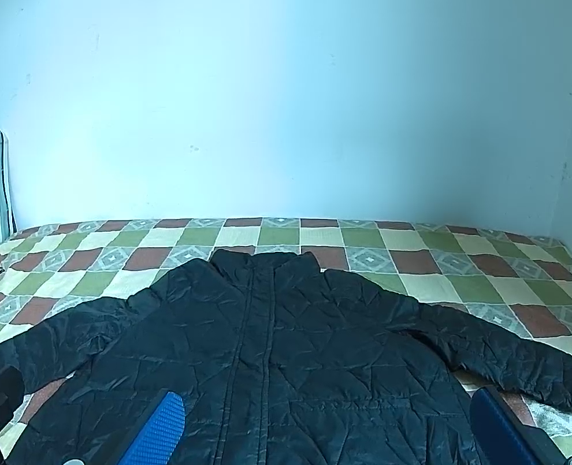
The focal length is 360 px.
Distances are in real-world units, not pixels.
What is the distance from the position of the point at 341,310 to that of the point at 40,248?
2.773 ft

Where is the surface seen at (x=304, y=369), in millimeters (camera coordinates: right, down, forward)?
(21, 167, 413)

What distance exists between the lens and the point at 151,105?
87.1 centimetres

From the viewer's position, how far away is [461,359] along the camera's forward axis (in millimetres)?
421

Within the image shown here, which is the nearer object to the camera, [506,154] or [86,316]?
[86,316]

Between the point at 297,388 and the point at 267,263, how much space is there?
304 mm

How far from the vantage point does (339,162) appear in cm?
89.2

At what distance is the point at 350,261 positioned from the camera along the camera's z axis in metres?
0.707

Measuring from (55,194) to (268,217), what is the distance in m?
0.702

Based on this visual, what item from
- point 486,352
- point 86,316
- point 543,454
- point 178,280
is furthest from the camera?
point 178,280

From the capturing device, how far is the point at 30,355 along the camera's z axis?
42.6 centimetres

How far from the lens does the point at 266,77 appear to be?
2.740 ft

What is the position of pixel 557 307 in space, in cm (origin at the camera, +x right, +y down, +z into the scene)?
(54.1, 12.9, 55.0)

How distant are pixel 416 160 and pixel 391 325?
1.726ft

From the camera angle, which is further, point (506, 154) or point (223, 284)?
point (506, 154)

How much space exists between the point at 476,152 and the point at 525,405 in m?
0.707

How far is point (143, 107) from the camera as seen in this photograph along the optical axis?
87.3 centimetres

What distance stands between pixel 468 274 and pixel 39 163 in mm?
1245

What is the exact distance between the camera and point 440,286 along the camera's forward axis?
61.7cm

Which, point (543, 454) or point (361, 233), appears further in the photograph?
point (361, 233)

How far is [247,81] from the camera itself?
84.0cm

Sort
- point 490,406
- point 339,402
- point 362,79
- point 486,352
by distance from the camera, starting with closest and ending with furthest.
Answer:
1. point 490,406
2. point 339,402
3. point 486,352
4. point 362,79

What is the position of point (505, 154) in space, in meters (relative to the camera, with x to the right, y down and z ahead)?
(0.596, -0.244, 0.840)
